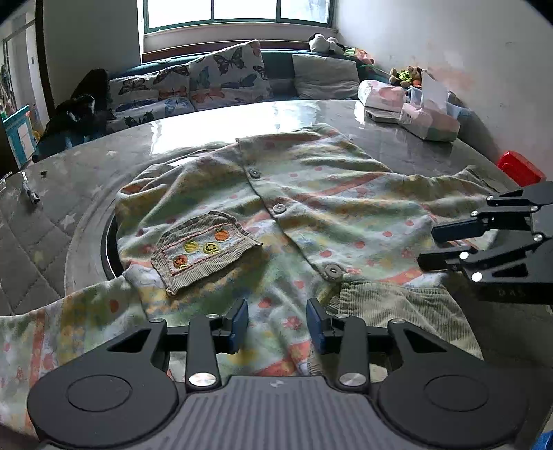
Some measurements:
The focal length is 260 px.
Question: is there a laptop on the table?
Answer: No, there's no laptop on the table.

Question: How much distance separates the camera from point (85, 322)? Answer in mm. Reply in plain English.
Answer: The depth of point (85, 322) is 144 mm.

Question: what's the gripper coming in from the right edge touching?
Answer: It looks to be touching the pastel multicolored garment on the table.

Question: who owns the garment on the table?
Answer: Can't tell from the photo who owns it.

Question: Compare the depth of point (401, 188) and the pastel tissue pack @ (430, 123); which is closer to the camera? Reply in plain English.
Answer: In the depth comparison of point (401, 188) and the pastel tissue pack @ (430, 123), the closer one is point (401, 188).

